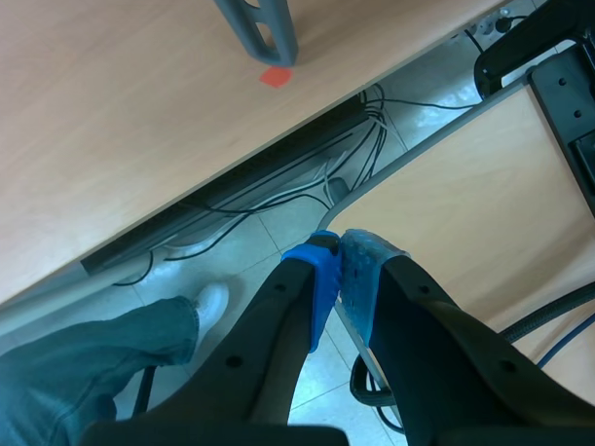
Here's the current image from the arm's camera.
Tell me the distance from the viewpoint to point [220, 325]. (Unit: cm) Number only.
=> 111.0
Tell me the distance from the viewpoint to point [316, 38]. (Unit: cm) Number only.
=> 35.5
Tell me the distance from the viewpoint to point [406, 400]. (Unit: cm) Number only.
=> 9.0
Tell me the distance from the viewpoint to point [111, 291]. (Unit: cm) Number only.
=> 111.9
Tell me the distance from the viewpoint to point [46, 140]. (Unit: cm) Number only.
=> 38.4
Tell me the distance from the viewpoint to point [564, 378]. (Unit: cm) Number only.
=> 35.6
